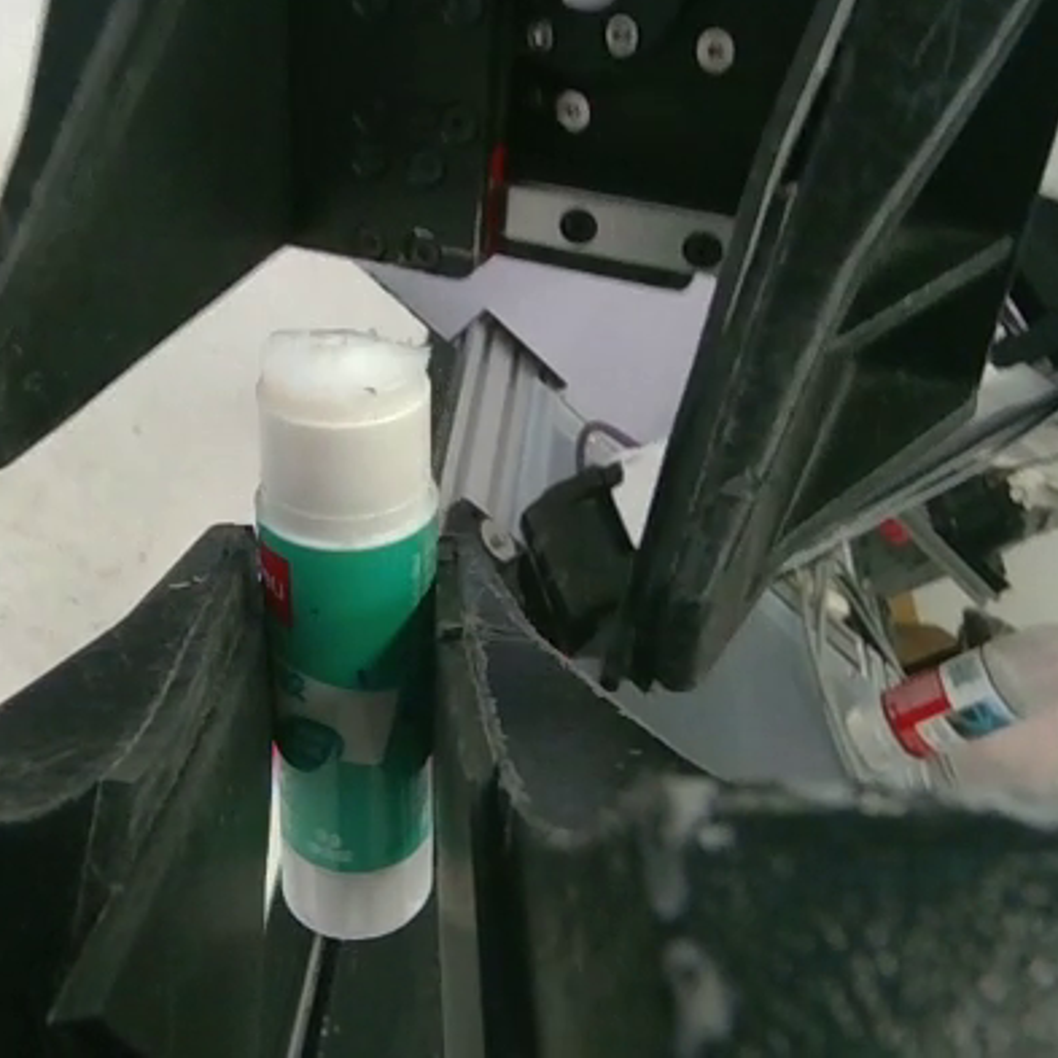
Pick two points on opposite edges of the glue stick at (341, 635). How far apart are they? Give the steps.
Actual span ≈ 1.4 cm
Endpoints: (270, 635), (429, 635)
Span in the image = 429 - 270 = 159 px
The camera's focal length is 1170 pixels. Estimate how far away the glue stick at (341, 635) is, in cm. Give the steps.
Depth = focal length × actual span / span in the image = 1170 × 1.4 / 159 = 10.3 cm
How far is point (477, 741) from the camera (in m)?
0.08
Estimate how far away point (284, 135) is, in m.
0.19
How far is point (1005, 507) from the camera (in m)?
1.54
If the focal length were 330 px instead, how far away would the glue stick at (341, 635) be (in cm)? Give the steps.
Depth = focal length × actual span / span in the image = 330 × 1.4 / 159 = 2.9 cm
